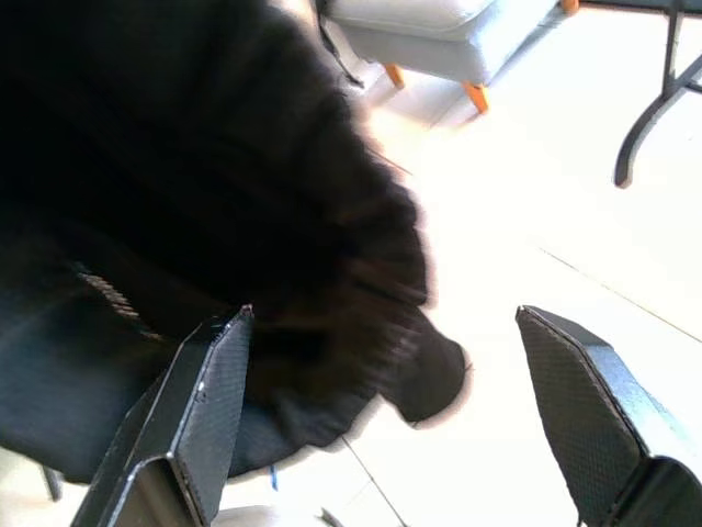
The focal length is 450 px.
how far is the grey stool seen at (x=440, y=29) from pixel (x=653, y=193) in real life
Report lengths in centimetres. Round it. 52 centimetres
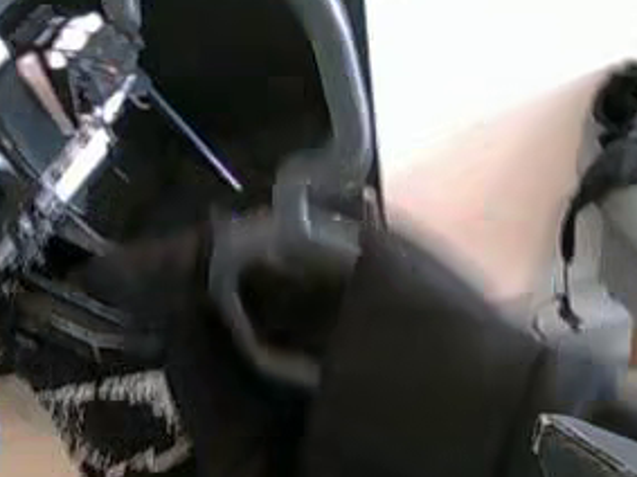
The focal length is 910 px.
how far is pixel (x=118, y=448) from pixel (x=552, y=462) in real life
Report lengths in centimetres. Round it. 20 centimetres
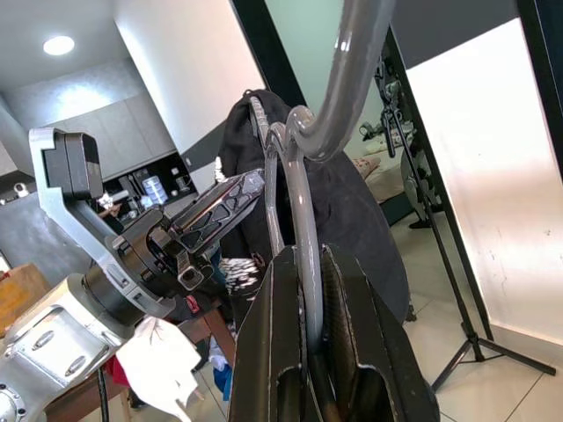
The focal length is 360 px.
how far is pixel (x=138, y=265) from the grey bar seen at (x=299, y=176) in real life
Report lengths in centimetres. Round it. 14 centimetres
